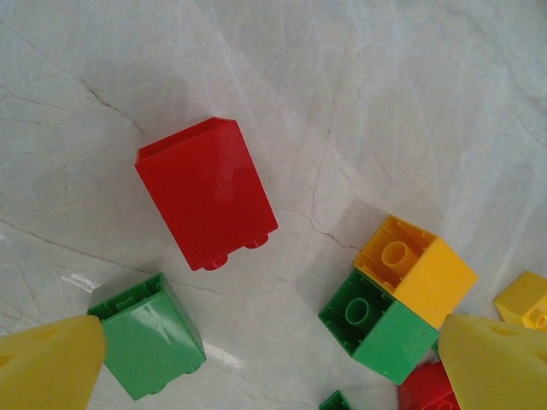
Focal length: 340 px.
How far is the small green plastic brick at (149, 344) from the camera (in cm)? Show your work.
True size ≈ 3.9 cm
Edge pixels: (124, 292), (168, 381)
Apparent size = √((168 - 124)² + (381 - 292)²) = 99 px
Depth = focal length × true size / apparent size = 340 × 3.9 / 99 = 13.4 cm
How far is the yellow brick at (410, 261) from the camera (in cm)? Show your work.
True size ≈ 4.8 cm
Edge pixels: (374, 234), (460, 300)
Apparent size = √((460 - 374)² + (300 - 234)²) = 108 px
Depth = focal length × true size / apparent size = 340 × 4.8 / 108 = 15.1 cm
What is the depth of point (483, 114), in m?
0.170
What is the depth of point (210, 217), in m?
0.107
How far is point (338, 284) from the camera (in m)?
0.168
